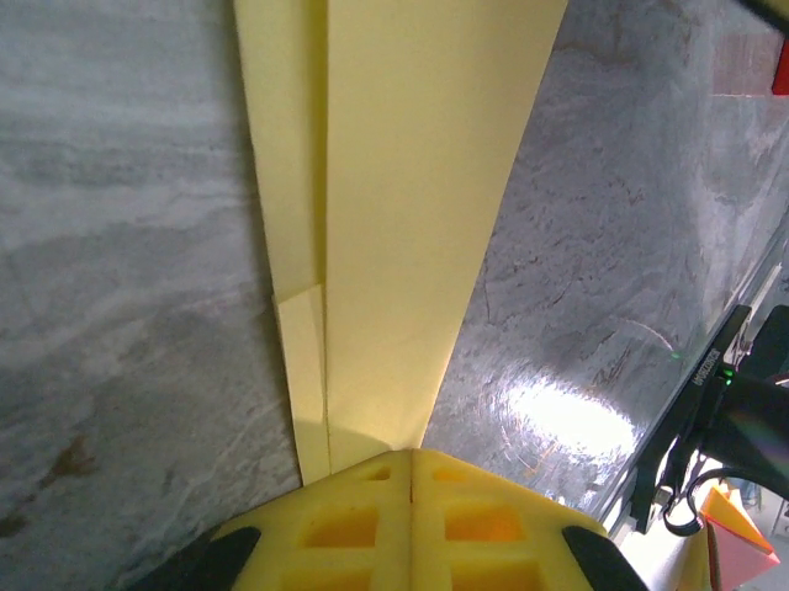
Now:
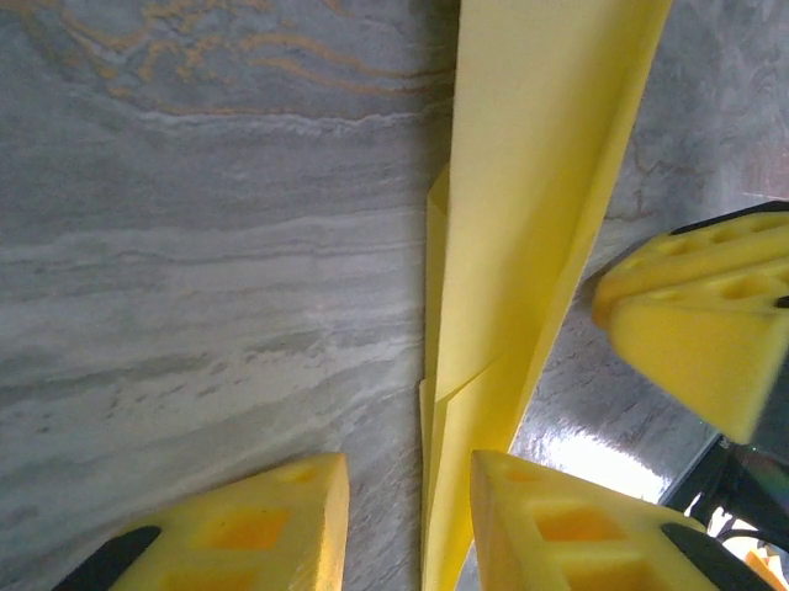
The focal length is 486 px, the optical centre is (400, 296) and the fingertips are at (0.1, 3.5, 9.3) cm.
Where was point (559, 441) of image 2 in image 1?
[522, 383]
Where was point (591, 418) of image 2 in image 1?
[561, 351]
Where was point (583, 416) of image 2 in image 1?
[552, 349]
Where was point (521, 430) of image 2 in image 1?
[467, 368]
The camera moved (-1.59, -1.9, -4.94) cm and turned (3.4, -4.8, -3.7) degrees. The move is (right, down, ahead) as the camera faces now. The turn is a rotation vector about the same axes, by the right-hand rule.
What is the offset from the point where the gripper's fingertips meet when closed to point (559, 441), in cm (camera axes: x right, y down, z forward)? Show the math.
In image 1: (522, 383)
Lens distortion: small
Without the rotation = (522, 383) rotated by (-3.4, 4.8, 3.7) degrees = (561, 425)
Parallax in y = 425 - 441 = -16 px
Pixels from centre = 425 - 296 = 129 px
Depth = (focal length * move down - pixels from centre * move ahead) / parallax = (486 * (-1.9) - 129 * (-4.94)) / (-16) = (-923.4 - (-637.26)) / (-16) = -286.14 / (-16) = 17.9 cm
Right of the camera = (x - centre x) * depth / focal length = (559 - 400) * 17.9 / 486 = 5.9 cm
Down from the camera = (y - centre y) * depth / focal length = (441 - 296) * 17.9 / 486 = 5.3 cm
Offset = (right, down, depth) - fingertips = (5.9, 5.3, 17.9) - (0.1, 3.5, 9.3) = (5.8, 1.8, 8.6) cm
Would closing now pinch that exact spot? no
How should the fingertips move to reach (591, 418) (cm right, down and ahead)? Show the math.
In image 1: (561, 351)
Lens distortion: small
Without the rotation = (561, 351) rotated by (-3.4, 4.8, 3.7) degrees = (604, 395)
Parallax in y = 395 - 418 = -23 px
Pixels from centre = 395 - 296 = 99 px
Depth = (focal length * move down - pixels from centre * move ahead) / parallax = (486 * (-1.9) - 99 * (-4.94)) / (-23) = (-923.4 - (-489.06)) / (-23) = -434.34 / (-23) = 18.9 cm
Right of the camera = (x - centre x) * depth / focal length = (591 - 400) * 18.9 / 486 = 7.4 cm
Down from the camera = (y - centre y) * depth / focal length = (418 - 296) * 18.9 / 486 = 4.7 cm
Offset = (right, down, depth) - fingertips = (7.4, 4.7, 18.9) - (0.1, 3.5, 9.3) = (7.3, 1.2, 9.6) cm
Would closing now pinch that exact spot? no
